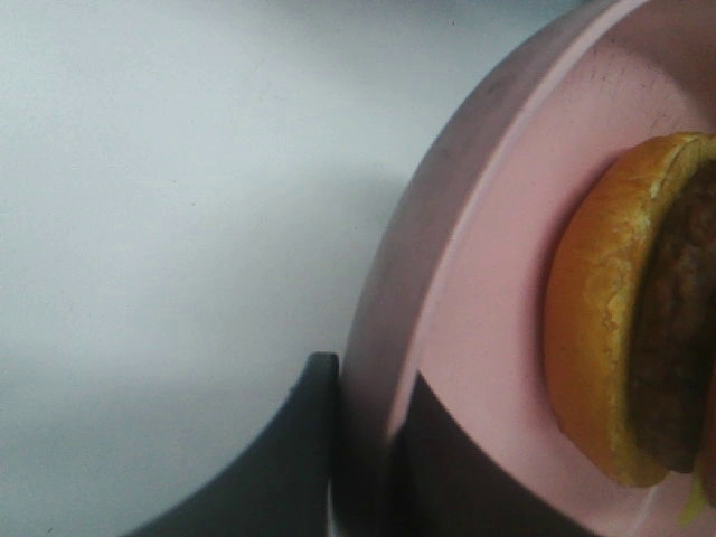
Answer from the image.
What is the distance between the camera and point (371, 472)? 85 mm.
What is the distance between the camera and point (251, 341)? 237 mm.
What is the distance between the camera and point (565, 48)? 89 mm.
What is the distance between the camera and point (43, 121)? 186 mm.
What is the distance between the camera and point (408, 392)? 85 mm.
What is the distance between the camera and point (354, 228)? 268 mm.
